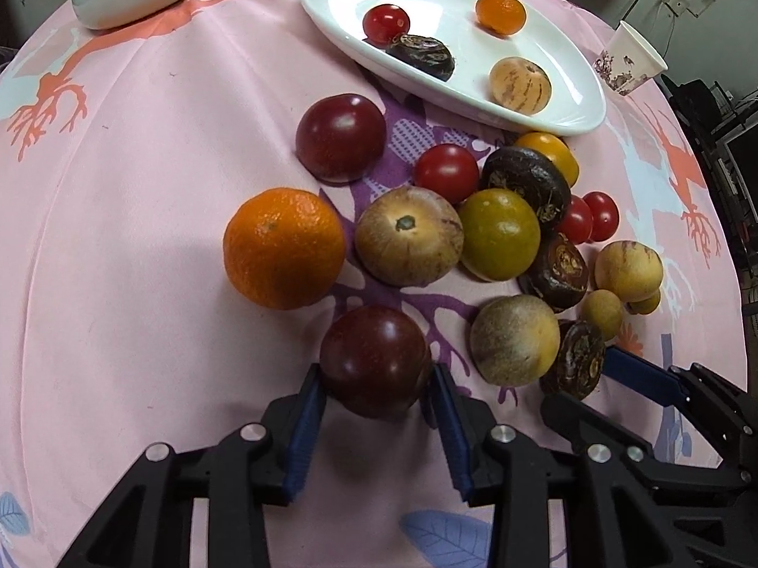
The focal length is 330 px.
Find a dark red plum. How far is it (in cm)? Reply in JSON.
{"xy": [376, 360], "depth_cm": 9.6}
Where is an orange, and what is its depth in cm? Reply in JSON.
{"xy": [285, 248], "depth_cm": 10.3}
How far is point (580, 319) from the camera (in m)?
0.158
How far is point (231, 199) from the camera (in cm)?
13.2
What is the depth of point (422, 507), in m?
0.118
